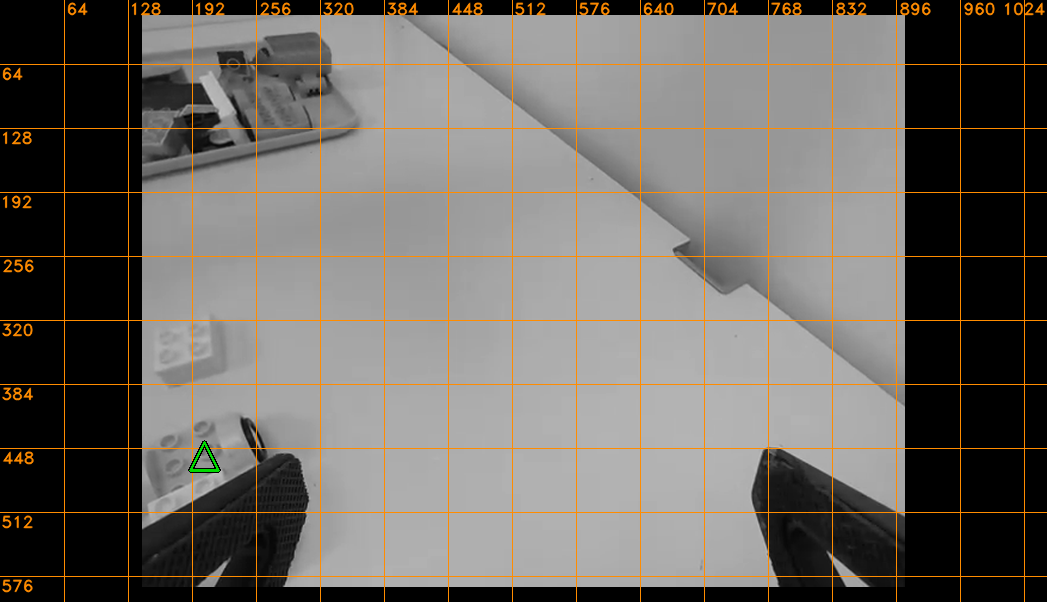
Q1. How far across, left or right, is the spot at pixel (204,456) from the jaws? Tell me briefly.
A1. 174 mm to the left or so.

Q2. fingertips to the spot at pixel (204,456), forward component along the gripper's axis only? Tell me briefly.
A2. Estimated 118 mm.

